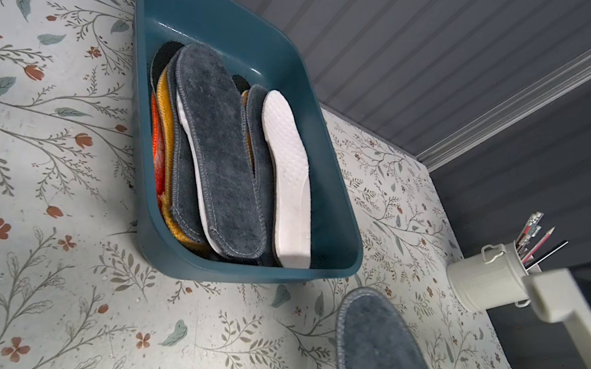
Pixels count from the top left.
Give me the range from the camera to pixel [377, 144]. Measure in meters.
0.720 meters
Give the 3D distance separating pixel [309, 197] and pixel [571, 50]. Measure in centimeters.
63.3 centimeters
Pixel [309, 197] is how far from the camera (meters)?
0.382 meters
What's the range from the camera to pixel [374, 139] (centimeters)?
72.4 centimeters
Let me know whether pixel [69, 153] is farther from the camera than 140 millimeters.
yes
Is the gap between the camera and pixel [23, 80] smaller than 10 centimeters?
no
